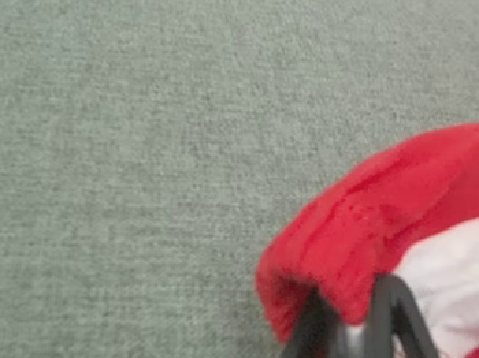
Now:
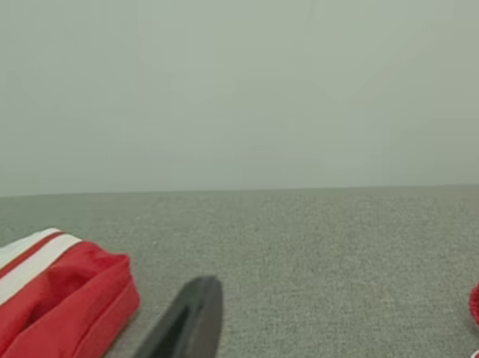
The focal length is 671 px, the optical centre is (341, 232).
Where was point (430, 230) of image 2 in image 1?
[438, 71]
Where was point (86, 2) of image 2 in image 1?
out of view
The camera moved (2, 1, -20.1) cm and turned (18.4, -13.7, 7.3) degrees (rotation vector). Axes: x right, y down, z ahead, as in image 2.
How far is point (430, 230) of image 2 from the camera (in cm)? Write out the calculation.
Match in image 1: (438, 71)
Lens distortion: small
Without the rotation = (438, 71) rotated by (-18.4, 13.7, -7.3) degrees = (598, 265)
Disparity in x = 598 − 430 = 168 px
Pixels from centre = 598 − 341 = 257 px
Depth = (focal length × move right − pixels from centre × move ahead) ÷ disparity = (671 × 2 − 257 × (-20.1)) ÷ 168 = (1342 − (-5165.7)) ÷ 168 = 6507.7 ÷ 168 = 38.7 cm
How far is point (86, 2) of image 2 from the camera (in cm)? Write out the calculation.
Match in image 1: out of view, so can't triangulate
Depth ≈ 54.8 cm
